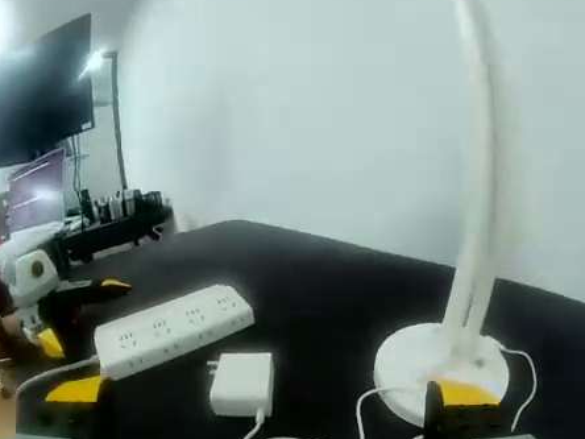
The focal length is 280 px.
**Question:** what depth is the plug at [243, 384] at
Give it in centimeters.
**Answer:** 20.0 centimeters.

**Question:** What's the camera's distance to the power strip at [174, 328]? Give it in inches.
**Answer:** 11.2 inches.

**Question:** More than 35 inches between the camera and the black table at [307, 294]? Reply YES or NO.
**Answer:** NO.

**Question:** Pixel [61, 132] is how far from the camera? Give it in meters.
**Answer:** 0.534 meters.

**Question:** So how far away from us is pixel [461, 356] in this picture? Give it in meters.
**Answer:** 0.213 meters.

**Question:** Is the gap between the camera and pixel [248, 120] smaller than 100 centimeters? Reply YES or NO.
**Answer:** YES.

